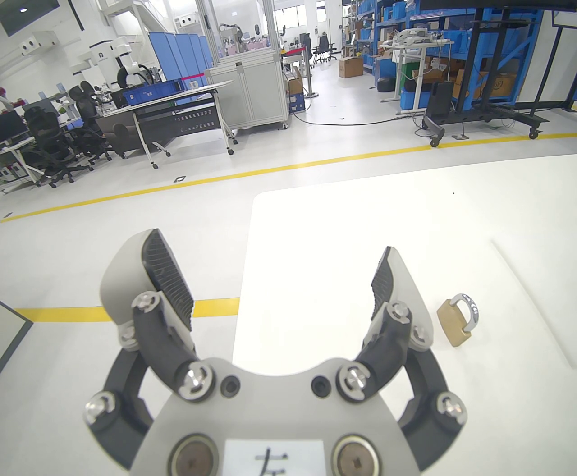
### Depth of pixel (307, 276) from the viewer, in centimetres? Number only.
34

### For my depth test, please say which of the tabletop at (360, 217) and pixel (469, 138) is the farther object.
pixel (469, 138)

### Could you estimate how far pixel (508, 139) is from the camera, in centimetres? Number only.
188

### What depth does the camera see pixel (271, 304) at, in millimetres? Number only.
316

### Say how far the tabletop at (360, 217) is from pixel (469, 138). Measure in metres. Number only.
2.51

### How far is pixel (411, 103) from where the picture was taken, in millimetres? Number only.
2644

